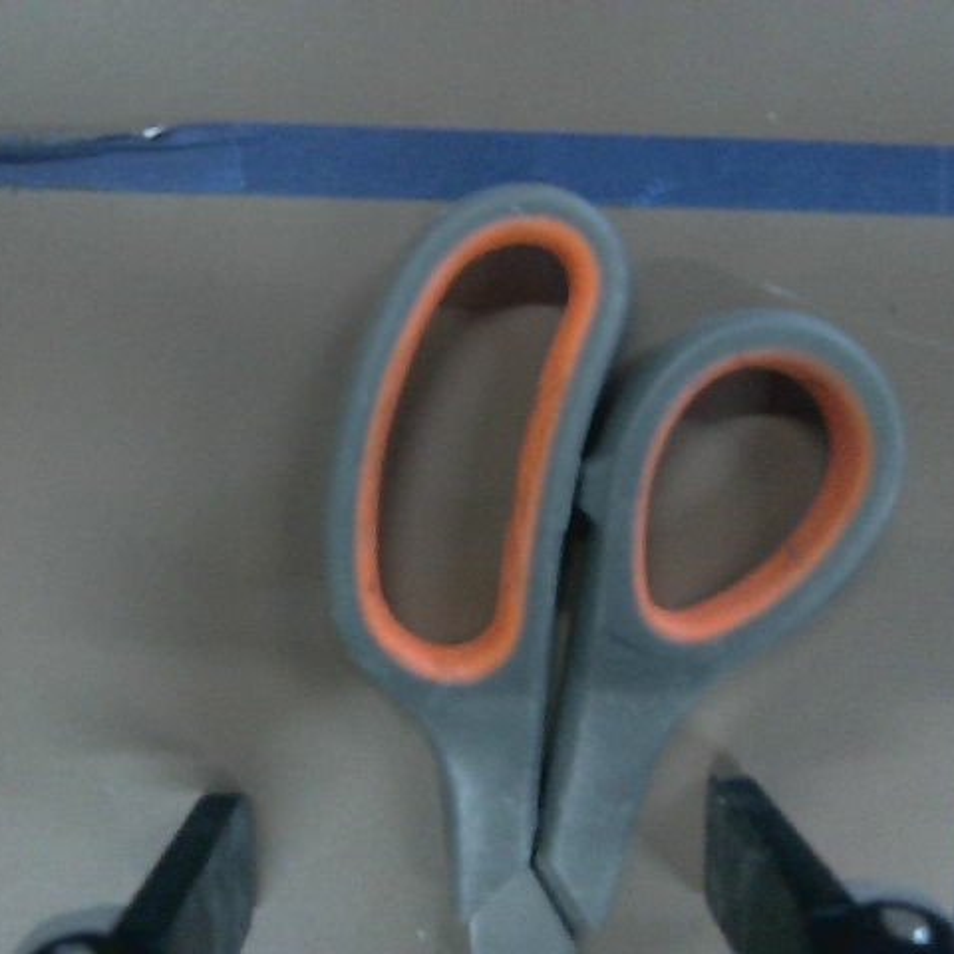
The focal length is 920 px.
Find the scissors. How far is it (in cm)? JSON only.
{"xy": [547, 744], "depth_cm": 13.5}
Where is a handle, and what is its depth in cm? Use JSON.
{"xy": [644, 656], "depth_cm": 12.9}
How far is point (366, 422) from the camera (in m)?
0.13
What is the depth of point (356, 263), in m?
0.13
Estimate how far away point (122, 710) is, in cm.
13.8
